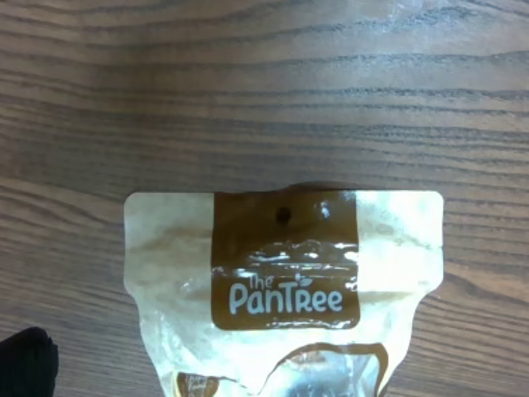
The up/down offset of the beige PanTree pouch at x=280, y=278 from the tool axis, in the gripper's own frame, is 2 in down.
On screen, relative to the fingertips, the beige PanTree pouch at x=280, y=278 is higher.
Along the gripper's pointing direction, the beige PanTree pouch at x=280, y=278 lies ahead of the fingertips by 4 in.
